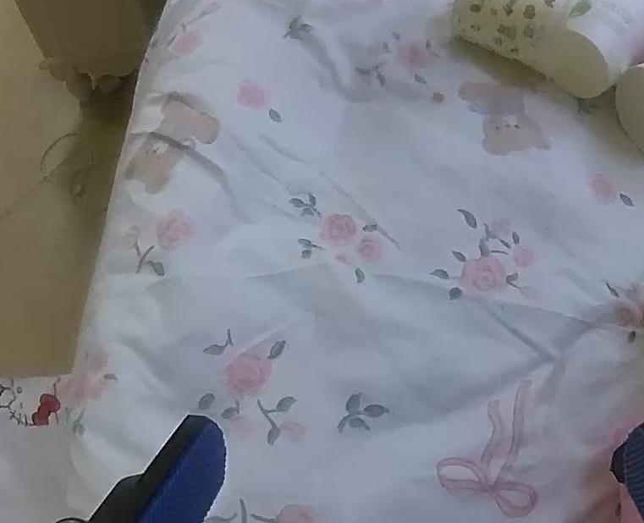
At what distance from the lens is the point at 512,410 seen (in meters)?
0.220

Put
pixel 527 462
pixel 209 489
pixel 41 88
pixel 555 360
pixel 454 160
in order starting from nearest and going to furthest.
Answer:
pixel 209 489
pixel 527 462
pixel 555 360
pixel 454 160
pixel 41 88

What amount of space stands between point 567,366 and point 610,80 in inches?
7.07

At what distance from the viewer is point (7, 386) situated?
54.6cm

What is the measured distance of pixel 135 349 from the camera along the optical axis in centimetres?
22.6

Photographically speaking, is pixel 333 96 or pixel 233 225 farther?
pixel 333 96

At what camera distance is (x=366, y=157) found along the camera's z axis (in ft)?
0.931

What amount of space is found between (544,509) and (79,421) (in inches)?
8.52

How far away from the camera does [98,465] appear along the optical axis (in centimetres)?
20.4

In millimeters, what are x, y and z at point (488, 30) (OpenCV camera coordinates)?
(98, -145, 289)

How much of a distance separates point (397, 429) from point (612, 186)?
0.189 meters

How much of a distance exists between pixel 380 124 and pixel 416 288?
0.339ft

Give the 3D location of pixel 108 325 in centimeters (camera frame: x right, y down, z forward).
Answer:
(-10.3, 2.9, 23.4)

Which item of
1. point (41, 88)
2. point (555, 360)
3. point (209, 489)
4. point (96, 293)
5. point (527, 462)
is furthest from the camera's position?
point (41, 88)

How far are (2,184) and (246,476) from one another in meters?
0.980

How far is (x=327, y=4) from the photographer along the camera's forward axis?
328 millimetres

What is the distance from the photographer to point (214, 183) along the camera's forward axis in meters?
0.266

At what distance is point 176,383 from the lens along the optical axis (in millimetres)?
222

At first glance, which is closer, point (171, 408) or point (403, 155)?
point (171, 408)

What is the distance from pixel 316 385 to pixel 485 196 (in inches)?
5.28

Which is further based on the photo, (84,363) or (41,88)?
(41,88)

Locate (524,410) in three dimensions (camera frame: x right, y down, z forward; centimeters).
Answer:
(9.1, 6.9, 21.9)

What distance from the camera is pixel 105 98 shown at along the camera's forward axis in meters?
0.960
